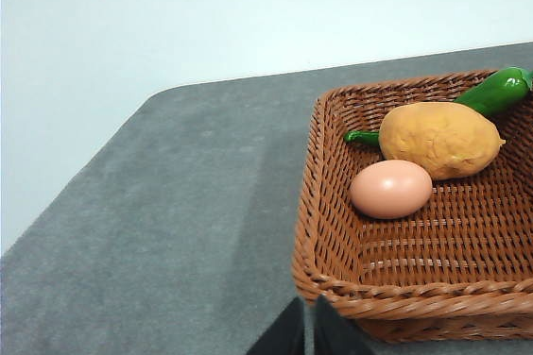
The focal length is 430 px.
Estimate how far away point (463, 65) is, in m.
0.631
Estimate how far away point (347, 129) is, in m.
0.422
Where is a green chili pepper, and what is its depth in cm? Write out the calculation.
Pixel: (508, 85)
Edge pixels: (494, 72), (513, 103)
Apparent size = √((513 - 494)² + (103 - 72)²) = 36 px
Actual size ≈ 3.2 cm
Depth = focal length × actual size / apparent size = 430 × 3.2 / 36 = 38.2 cm
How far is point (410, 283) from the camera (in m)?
0.270
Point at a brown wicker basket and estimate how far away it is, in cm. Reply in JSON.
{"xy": [501, 258], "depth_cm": 27.9}
